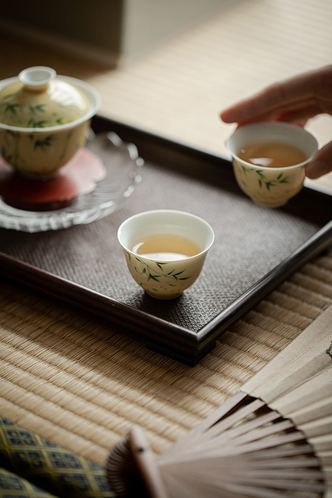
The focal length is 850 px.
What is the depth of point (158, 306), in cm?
60.3
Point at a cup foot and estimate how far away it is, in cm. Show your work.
Pixel: (163, 296)
Edge pixels: (146, 293), (179, 296)
Size in pixels = sqrt((179 - 146)^2 + (296 - 293)^2) = 33 px
Real size ≈ 2.3 cm
Distance = focal length * real size / size in pixels = 850 * 2.3 / 33 = 59.2 cm
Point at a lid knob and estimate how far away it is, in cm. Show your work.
Pixel: (37, 77)
Edge pixels: (19, 80), (55, 74)
Size in pixels = sqrt((55 - 19)^2 + (80 - 74)^2) = 36 px
Real size ≈ 2.9 cm
Distance = focal length * real size / size in pixels = 850 * 2.9 / 36 = 68.5 cm
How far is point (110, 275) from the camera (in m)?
0.636
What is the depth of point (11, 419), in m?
0.541
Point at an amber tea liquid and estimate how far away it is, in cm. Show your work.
Pixel: (166, 247)
Edge pixels: (133, 246), (200, 249)
Size in pixels = sqrt((200 - 133)^2 + (249 - 246)^2) = 67 px
Real size ≈ 4.8 cm
Distance = focal length * real size / size in pixels = 850 * 4.8 / 67 = 60.9 cm
